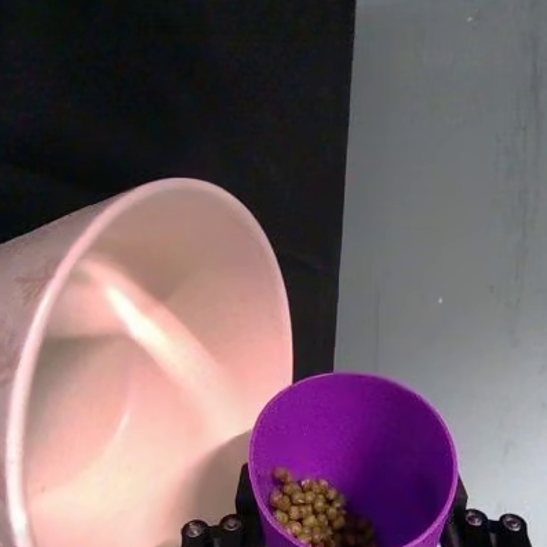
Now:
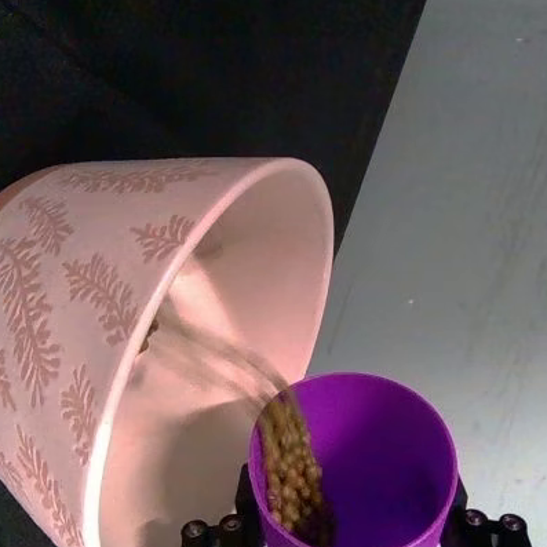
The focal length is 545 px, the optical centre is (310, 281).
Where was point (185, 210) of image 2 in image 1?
[57, 248]
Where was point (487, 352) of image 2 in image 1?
[531, 328]
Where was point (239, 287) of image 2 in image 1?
[202, 320]
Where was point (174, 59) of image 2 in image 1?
[83, 129]
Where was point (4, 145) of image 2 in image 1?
out of view
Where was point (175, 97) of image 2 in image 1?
[96, 162]
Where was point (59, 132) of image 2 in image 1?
out of view
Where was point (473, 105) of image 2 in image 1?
[444, 93]
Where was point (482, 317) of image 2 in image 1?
[516, 294]
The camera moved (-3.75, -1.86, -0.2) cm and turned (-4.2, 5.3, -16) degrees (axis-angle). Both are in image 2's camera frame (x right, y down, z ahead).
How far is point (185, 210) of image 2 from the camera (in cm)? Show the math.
Same point in image 1: (57, 248)
Lens distortion: small
Corrected for the turn = (57, 248) rotated by (4.2, -5.3, 16) degrees = (16, 125)
Parallax in x = 16 - 185 = -169 px
Pixels from centre = 16 - 310 = -294 px
Depth = (focal length * move right - pixels from centre * move ahead) / parallax = (545 * (-3.75) - (-294) * (-0.2)) / (-169) = (-2043.75 - 58.8) / (-169) = -2102.55 / (-169) = 12.4 cm
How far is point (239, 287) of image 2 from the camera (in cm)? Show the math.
Same point in image 1: (202, 320)
Lens distortion: small
Corrected for the turn = (202, 320) rotated by (4.2, -5.3, 16) degrees = (148, 242)
Parallax in x = 148 - 239 = -91 px
Pixels from centre = 148 - 310 = -162 px
Depth = (focal length * move right - pixels from centre * move ahead) / parallax = (545 * (-3.75) - (-162) * (-0.2)) / (-91) = (-2043.75 - 32.4) / (-91) = -2076.15 / (-91) = 22.8 cm
